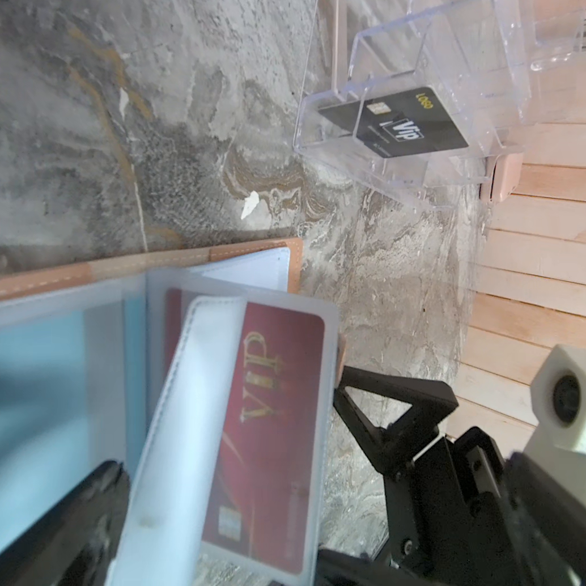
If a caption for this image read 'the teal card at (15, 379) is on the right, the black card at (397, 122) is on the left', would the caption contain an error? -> yes
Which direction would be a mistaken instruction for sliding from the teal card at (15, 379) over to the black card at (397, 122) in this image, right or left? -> left
